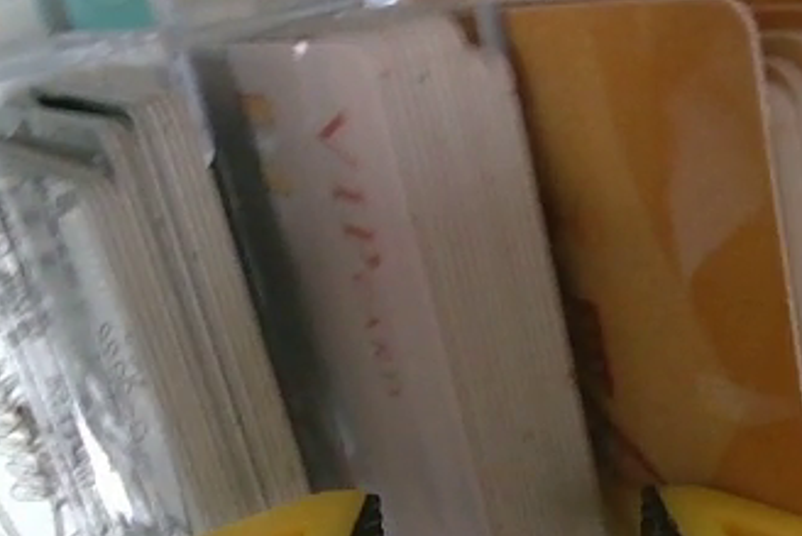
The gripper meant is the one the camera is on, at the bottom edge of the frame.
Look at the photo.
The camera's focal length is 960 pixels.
**Question:** Which way, and how far, should the hand shift sideways to be centered on the tan-orange card at (680, 245)? (Unit: cm)
**Answer:** 1.4 to the right

**Question:** Where does the tan-orange card at (680, 245) lie vertically with respect to the gripper's line of approach, according to the wrist camera? (Unit: cm)
**Answer:** 3.0 up

**Question:** what depth is the tan-orange card at (680, 245) at
(Unit: cm) Leave out the unit.
**Answer:** 8.4

